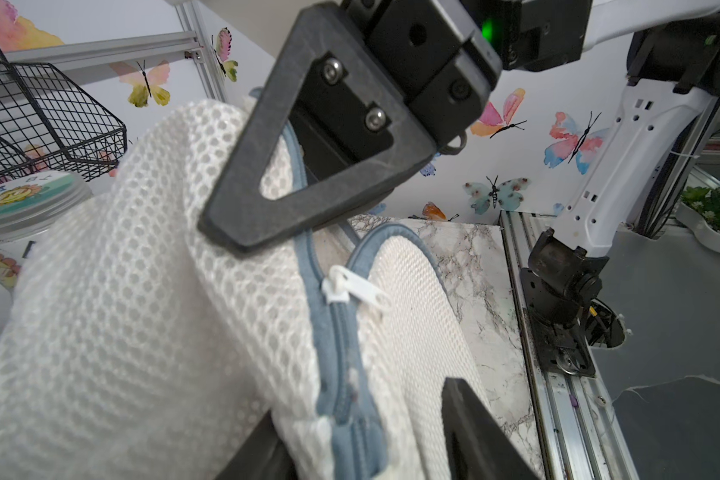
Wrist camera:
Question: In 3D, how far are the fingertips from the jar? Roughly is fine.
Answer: I'd put it at 0.31 metres.

